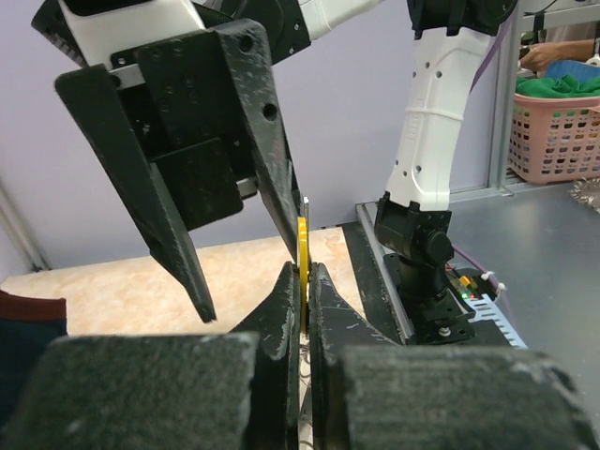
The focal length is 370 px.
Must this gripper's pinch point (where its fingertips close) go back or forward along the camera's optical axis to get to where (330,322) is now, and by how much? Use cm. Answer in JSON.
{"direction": "back", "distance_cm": 6.3}

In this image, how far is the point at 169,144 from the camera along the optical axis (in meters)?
0.19

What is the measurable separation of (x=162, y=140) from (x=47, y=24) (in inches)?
4.14

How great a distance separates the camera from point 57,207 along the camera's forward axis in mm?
778

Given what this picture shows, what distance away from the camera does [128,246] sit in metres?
0.83

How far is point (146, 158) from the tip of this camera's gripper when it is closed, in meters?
0.09

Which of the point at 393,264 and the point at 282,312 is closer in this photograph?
the point at 282,312

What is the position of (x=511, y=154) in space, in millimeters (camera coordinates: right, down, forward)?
(440, -152, 774)

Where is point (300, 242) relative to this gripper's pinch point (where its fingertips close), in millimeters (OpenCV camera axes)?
(-2, -13, -23)

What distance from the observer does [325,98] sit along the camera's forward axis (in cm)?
69.6

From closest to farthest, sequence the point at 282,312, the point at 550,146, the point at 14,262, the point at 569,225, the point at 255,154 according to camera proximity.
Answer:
the point at 282,312, the point at 255,154, the point at 569,225, the point at 550,146, the point at 14,262

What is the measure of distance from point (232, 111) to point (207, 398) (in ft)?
0.59

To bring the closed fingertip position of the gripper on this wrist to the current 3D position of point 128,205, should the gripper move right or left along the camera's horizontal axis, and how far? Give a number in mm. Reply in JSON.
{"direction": "left", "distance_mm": 79}

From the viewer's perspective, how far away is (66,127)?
2.307 ft

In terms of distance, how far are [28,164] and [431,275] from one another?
2.593 feet

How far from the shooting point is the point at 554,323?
0.44m

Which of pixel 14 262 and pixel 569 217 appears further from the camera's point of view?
pixel 14 262

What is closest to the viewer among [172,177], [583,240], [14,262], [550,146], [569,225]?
[172,177]

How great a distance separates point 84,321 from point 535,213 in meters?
0.80

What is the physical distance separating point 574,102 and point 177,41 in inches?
28.65

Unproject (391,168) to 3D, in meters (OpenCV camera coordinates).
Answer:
(0.181, -0.120, 0.767)

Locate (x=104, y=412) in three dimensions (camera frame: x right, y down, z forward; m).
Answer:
(-0.017, 0.016, 0.030)

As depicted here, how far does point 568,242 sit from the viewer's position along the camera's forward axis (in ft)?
1.86

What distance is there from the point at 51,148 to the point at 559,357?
35.36 inches

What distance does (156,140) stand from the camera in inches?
7.36

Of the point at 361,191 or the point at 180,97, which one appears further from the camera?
the point at 361,191

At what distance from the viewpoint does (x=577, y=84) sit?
2.259ft
